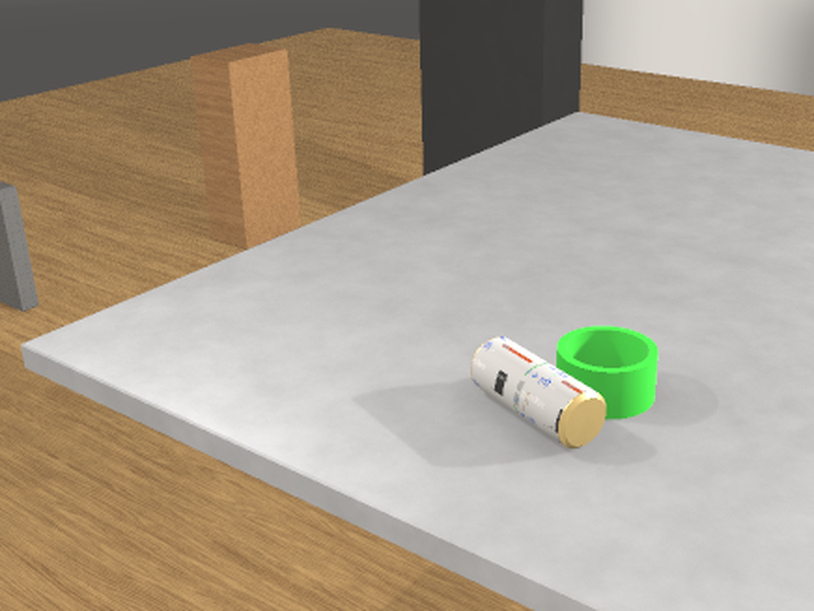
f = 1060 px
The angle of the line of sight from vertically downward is 65 degrees.
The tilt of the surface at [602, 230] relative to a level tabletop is 0 degrees.
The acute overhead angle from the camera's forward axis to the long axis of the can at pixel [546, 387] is 32 degrees.
